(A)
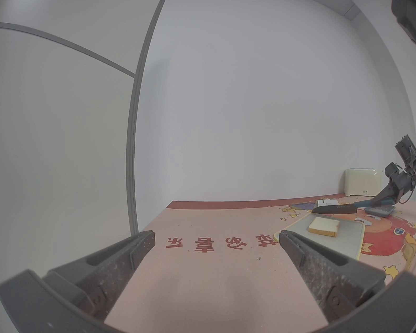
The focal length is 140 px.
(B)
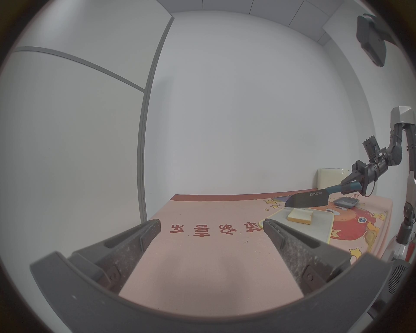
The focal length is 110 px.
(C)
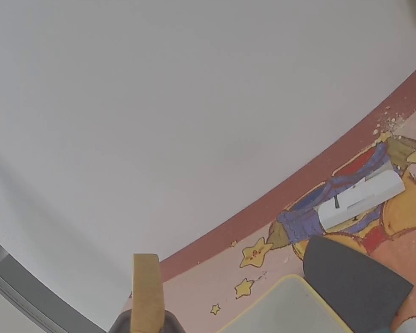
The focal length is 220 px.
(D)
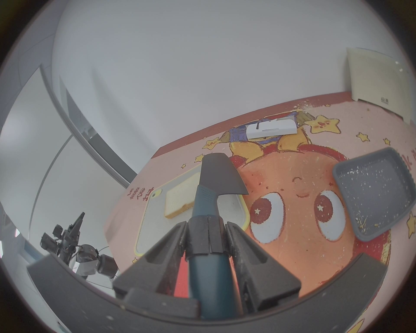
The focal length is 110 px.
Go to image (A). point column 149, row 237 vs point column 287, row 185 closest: Point column 149, row 237.
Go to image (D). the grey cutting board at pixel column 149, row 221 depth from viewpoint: 24.1 cm.
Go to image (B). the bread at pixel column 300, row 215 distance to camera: 29.3 cm.
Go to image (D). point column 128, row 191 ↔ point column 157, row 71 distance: 58.2 cm.
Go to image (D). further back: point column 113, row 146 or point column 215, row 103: Point column 113, row 146.
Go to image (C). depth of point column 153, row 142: 50.2 cm.
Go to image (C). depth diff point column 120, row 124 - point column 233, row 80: 7.1 cm.
